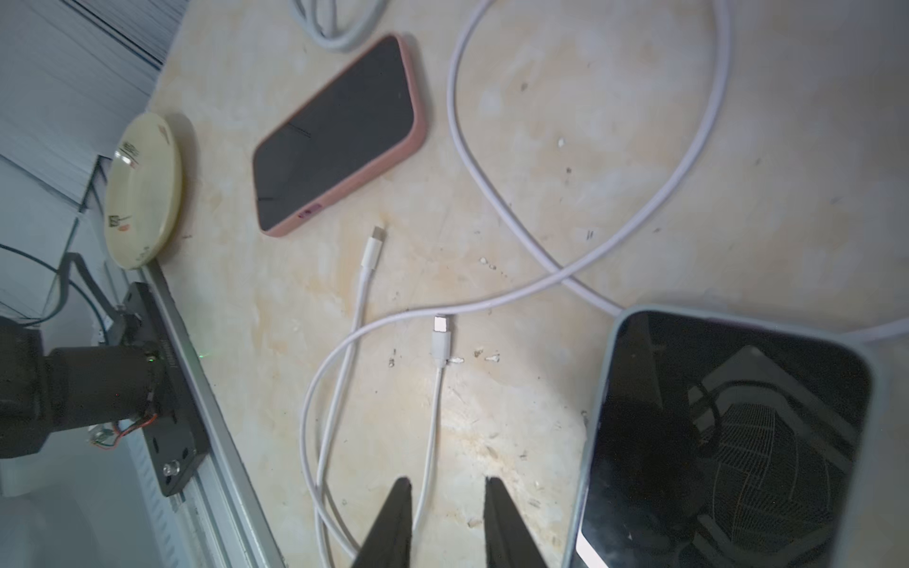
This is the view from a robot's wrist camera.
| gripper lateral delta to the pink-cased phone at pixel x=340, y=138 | Left by 7.4 cm |
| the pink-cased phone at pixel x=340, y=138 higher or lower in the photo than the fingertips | Higher |
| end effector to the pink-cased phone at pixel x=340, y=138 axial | 16.8 cm |
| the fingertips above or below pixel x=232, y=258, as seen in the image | Below |
